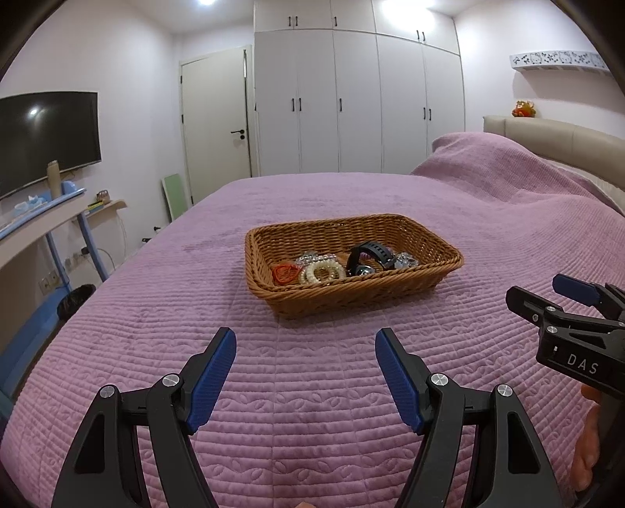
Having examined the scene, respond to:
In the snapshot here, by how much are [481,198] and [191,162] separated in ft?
9.297

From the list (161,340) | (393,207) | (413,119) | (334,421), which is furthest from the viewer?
(413,119)

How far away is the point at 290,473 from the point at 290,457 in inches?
0.52

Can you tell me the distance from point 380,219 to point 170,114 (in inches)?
106.81

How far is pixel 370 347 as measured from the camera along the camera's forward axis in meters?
0.238

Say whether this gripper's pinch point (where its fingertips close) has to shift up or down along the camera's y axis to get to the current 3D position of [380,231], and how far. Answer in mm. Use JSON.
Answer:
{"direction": "up", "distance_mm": 100}

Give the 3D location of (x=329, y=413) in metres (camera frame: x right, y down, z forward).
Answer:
(0.018, 0.121, 0.173)

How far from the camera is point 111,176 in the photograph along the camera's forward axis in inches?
50.77

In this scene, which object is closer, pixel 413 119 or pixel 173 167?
pixel 413 119

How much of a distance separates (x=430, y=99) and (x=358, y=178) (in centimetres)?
154.0

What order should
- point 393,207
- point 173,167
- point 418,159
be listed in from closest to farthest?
point 393,207 < point 418,159 < point 173,167

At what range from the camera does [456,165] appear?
110.9cm

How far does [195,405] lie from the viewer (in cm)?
6.6

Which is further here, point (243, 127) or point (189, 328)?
point (243, 127)

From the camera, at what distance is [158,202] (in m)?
1.991

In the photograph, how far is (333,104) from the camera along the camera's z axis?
5.726 ft

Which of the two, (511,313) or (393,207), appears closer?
(511,313)

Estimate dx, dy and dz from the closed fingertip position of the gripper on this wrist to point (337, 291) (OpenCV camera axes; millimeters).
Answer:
(30, -11, 108)

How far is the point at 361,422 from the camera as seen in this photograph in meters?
0.163

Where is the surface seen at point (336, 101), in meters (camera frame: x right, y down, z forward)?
(0.249, -1.441, 1.729)

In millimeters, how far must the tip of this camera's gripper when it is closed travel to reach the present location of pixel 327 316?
158

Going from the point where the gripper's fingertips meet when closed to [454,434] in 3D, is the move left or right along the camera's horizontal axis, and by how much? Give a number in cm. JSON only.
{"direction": "right", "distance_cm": 4.3}

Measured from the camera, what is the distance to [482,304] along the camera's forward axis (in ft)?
0.926

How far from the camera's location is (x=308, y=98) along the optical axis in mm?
1713

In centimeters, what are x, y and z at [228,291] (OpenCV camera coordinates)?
(-11.5, 3.5, 33.5)

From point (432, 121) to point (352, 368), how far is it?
245.3 cm

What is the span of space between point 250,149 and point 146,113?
1.234 m
